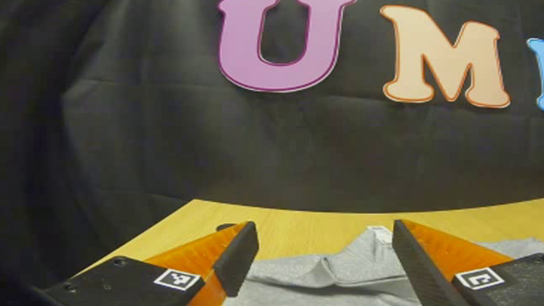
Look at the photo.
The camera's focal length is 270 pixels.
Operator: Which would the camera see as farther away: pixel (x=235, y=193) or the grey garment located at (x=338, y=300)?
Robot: Pixel (x=235, y=193).
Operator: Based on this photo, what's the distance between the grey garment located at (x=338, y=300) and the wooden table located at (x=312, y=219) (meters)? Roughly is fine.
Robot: 0.28 m.
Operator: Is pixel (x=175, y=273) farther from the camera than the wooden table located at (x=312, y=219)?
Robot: No.
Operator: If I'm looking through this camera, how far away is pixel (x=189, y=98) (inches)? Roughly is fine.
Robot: 22 in.
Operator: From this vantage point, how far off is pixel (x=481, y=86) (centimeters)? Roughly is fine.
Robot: 47 cm.
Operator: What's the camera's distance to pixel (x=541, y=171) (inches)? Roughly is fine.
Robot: 18 in.
